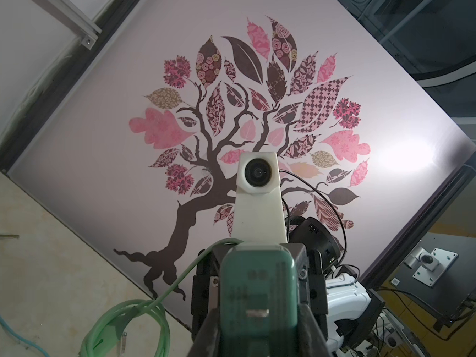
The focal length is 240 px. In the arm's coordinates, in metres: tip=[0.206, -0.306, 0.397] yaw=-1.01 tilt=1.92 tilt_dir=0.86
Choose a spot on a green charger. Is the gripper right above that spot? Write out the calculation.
Green charger: at (257, 275)
Going straight down, the gripper lands: below the image
Gap right in the image ≈ -0.013 m
Gap up in the image ≈ -0.011 m (measured in the arm's xy plane; from this camera angle, the point appears above the landing spot)
Image right, in the arm's axes = (cos(yaw), sin(yaw)) = (cos(-1.01), sin(-1.01)) = (0.532, -0.847)
Image up, in the arm's axes = (-sin(yaw), cos(yaw)) = (0.847, 0.532)
Move = gap right × image right + gap up × image up = -0.013 × (0.532, -0.847) + (-0.011) × (0.847, 0.532) = (-0.016, 0.005) m
Goal = tip + move = (0.206, -0.306) + (-0.016, 0.005) = (0.190, -0.301) m
Distance to move = √((-0.016)² + 0.005²) = 0.017 m
Lined up (within 0.02 m)? 0.017 < 0.02, so yes
